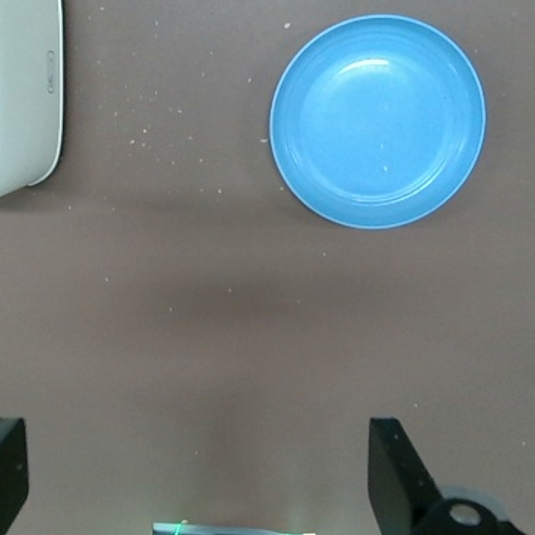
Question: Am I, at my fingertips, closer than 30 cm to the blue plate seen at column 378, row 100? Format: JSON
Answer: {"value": false}

